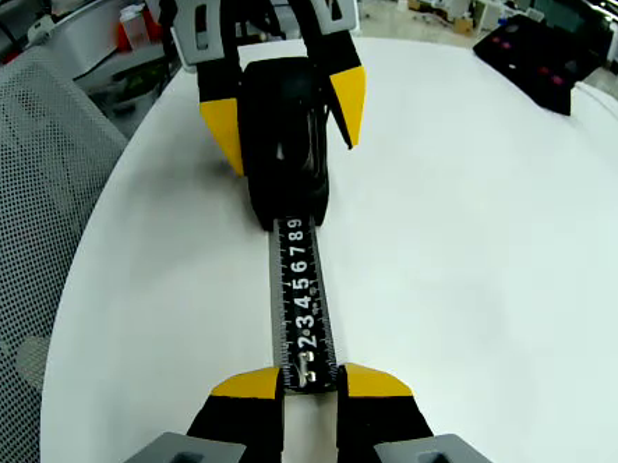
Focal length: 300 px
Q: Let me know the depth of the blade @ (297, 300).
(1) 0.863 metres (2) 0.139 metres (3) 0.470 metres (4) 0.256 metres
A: (2)
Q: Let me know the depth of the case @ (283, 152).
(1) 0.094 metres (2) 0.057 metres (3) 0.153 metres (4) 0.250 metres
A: (3)
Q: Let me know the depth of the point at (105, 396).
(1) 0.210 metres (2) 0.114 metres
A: (2)
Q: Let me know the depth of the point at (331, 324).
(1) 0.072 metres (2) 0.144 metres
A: (2)
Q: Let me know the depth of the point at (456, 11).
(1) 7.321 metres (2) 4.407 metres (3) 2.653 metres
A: (3)
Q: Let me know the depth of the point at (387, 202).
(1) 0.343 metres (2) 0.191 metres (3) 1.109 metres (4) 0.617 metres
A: (2)
